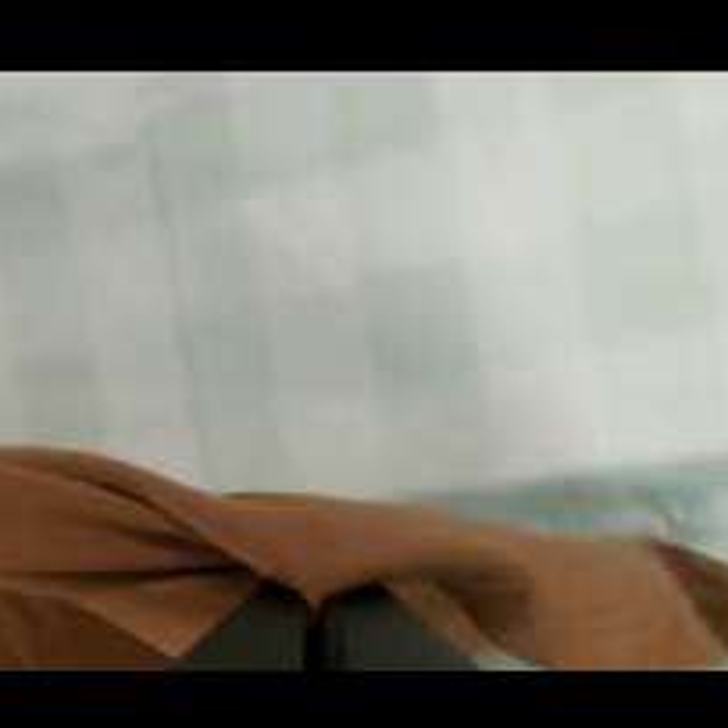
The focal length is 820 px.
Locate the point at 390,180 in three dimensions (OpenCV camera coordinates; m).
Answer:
(0.010, -0.071, 0.323)

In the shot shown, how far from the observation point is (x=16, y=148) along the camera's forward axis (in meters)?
0.36

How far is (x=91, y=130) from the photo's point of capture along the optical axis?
35.1 centimetres

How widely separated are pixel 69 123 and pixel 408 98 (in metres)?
0.15

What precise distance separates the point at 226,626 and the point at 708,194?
0.777 ft

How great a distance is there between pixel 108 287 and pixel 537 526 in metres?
0.20

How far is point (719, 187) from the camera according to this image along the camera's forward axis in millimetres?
298

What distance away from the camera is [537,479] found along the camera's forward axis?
309mm

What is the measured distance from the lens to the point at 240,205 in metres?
0.34

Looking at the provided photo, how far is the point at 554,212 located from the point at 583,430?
3.18 inches

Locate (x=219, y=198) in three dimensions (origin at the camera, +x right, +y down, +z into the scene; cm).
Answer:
(-6.0, -6.8, 33.8)

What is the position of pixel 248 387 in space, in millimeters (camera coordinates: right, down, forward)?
(-48, 10, 336)

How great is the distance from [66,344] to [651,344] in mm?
240

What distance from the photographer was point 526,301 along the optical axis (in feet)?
1.02

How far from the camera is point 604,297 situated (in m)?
0.31

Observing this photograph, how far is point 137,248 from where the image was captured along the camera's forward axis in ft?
1.14

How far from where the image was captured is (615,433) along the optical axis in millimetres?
303

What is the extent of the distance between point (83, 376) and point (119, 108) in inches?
4.53
